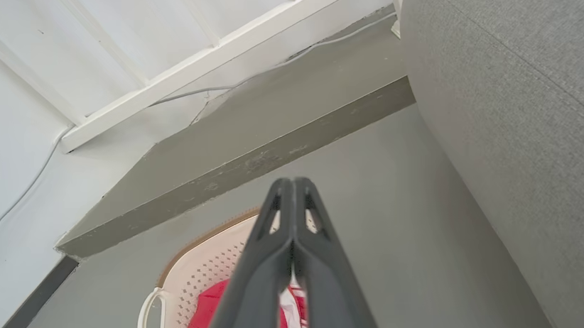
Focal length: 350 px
Distance from camera to the spot at (379, 116) minus distance to the spot at (477, 69): what is it, in centimetres? Round it. -> roughly 44 centimetres
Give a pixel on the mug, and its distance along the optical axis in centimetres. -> The camera can't see the mug from here.
